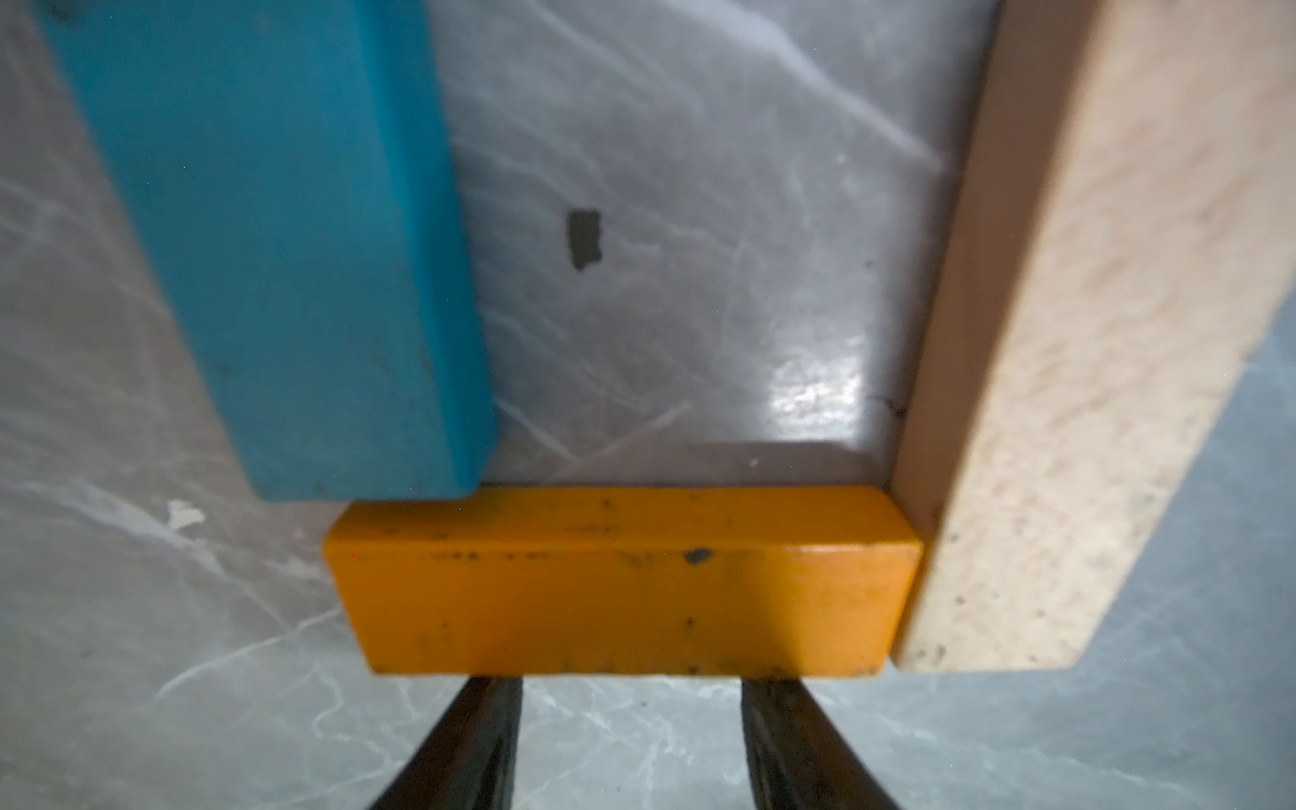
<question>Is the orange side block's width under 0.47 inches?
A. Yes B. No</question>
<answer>B</answer>
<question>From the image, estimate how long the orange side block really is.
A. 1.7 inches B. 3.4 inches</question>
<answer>B</answer>
